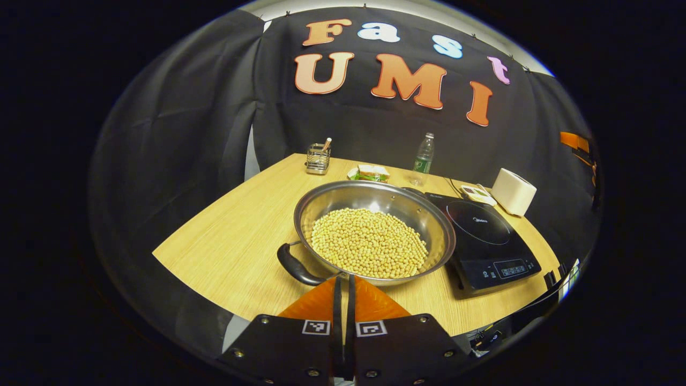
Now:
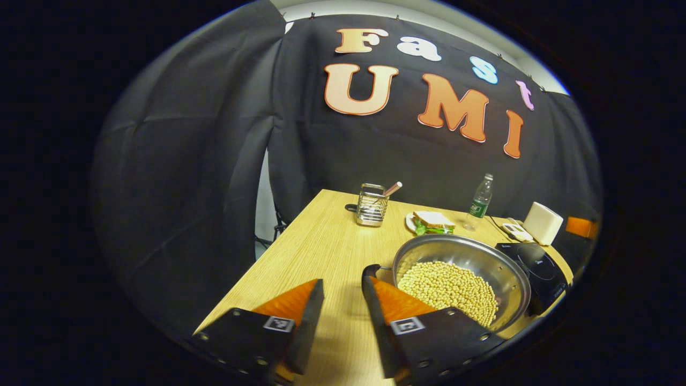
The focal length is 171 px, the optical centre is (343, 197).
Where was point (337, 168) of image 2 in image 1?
[308, 137]
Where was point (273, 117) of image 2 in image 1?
[255, 101]
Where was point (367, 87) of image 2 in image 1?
[328, 71]
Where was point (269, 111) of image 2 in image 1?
[252, 97]
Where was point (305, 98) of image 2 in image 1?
[282, 84]
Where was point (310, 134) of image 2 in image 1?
[286, 112]
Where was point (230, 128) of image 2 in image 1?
[222, 115]
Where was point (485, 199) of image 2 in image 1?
[427, 156]
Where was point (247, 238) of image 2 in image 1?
hidden
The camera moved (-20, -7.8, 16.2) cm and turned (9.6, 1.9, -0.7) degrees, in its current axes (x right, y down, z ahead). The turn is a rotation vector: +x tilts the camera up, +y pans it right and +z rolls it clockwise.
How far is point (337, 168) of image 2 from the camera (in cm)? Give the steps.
In image 1: (308, 137)
Lens distortion: too large to triangulate
Depth: about 79.6 cm
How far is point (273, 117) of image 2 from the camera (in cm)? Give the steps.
In image 1: (255, 101)
Lens distortion: too large to triangulate
Depth: about 66.1 cm
